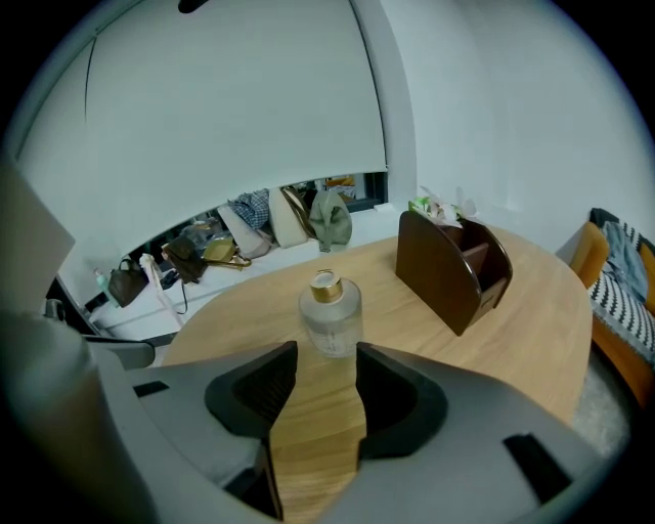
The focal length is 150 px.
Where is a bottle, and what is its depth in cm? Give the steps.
Position in the image: (331, 315)
Edges: (301, 315), (361, 313)
Size in the image = sqrt((361 - 301)^2 + (315 - 313)^2) = 60 px
Physical size: about 5.8 cm
Distance = focal length * physical size / size in the image = 150 * 5.8 / 60 = 14.5 cm
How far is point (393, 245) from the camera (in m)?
0.374
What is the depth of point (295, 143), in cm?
61.6
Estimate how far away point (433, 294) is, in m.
0.188
